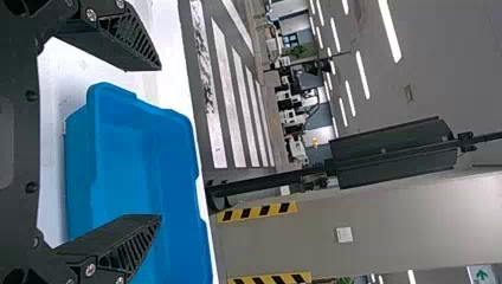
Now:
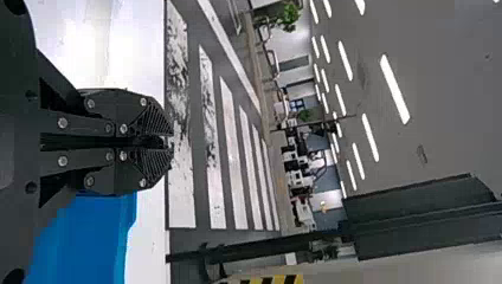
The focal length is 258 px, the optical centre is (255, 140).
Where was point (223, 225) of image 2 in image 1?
[224, 164]
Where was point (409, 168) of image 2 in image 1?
[396, 106]
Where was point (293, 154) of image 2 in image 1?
[286, 93]
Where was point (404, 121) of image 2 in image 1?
[396, 59]
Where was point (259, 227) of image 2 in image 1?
[256, 165]
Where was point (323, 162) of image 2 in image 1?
[316, 100]
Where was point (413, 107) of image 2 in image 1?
[406, 45]
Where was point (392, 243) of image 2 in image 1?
[368, 175]
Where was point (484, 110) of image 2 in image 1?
[469, 51]
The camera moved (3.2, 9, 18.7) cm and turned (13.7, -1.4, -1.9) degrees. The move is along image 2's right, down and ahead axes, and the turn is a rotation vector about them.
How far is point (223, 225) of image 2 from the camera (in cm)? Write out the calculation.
In image 1: (224, 164)
Lens distortion: small
With the camera's turn undone = (224, 164) rotated by (-13.7, 1.4, 1.9) degrees = (227, 228)
Parallax in x = 227 - 223 = 4 px, too small to triangulate
Depth ≈ 277.8 cm
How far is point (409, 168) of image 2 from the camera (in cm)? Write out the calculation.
In image 1: (396, 106)
Lens distortion: small
With the camera's turn undone = (396, 106) rotated by (-13.7, 1.4, 1.9) degrees = (404, 173)
Parallax in x = 404 - 409 = -5 px, too small to triangulate
Depth ≈ 452.4 cm
